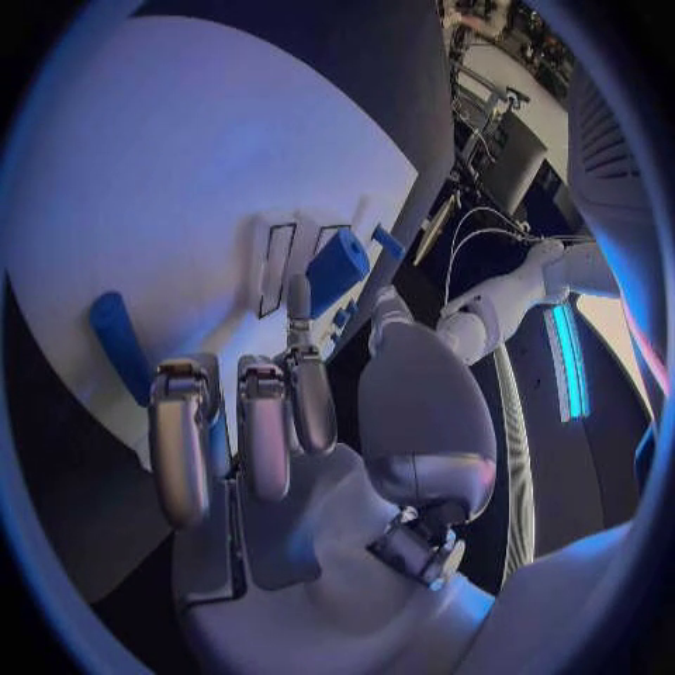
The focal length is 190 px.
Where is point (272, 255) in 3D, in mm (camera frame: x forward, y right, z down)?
(98, -34, -36)

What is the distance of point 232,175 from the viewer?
6.4 centimetres

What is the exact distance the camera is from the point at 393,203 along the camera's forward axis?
23.2 centimetres

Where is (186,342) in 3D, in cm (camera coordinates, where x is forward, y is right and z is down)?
(9.0, -8.4, 0.3)

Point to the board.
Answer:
[169,169]

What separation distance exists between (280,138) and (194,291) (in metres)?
0.073

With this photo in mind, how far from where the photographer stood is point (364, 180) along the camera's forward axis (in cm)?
14.8

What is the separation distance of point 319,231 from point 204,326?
8.5 centimetres

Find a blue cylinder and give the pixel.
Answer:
(117, 345)

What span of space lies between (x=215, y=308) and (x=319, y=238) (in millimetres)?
74

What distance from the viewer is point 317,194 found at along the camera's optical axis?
114 millimetres

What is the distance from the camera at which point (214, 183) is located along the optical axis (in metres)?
0.060

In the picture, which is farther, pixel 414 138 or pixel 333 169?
pixel 414 138

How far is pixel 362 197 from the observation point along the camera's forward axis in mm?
162

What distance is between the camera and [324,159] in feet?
0.325

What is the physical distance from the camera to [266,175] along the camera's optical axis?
77mm

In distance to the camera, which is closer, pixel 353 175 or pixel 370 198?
pixel 353 175

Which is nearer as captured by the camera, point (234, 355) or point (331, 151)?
point (331, 151)

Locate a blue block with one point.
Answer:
[338,272]

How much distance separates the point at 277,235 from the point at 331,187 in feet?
0.192
